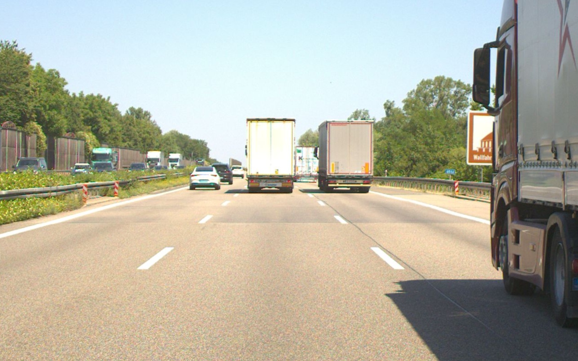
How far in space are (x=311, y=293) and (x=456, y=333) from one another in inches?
168

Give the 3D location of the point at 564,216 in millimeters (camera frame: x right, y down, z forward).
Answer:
(2881, 373, 16311)

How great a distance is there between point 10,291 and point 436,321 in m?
5.90

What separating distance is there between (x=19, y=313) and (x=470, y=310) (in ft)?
15.3

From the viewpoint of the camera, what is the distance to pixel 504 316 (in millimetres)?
15669

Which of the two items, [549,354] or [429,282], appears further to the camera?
[429,282]

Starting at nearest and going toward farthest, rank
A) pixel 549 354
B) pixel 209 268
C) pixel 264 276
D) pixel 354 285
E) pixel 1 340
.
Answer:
pixel 549 354 → pixel 1 340 → pixel 354 285 → pixel 264 276 → pixel 209 268

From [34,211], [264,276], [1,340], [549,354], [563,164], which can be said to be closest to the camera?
[549,354]

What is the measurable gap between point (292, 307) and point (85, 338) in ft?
11.6

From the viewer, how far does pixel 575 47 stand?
1400 cm

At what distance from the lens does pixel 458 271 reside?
22.1m

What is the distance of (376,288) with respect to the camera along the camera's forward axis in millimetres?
19280

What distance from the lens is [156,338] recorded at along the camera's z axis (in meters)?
13.7

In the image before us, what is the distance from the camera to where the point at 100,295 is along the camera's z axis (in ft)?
58.9

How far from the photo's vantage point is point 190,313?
16.0 meters

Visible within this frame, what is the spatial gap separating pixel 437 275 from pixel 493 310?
4653 mm

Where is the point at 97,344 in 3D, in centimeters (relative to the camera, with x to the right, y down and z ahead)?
(-161, 137, 1311)

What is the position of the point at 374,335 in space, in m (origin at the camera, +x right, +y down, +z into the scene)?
(0.76, 1.37, 13.95)

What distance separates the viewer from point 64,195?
5133 centimetres

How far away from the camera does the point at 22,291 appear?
18.6 meters

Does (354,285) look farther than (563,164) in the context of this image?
Yes

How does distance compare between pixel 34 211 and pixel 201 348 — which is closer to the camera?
pixel 201 348

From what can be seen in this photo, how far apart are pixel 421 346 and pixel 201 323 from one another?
105 inches
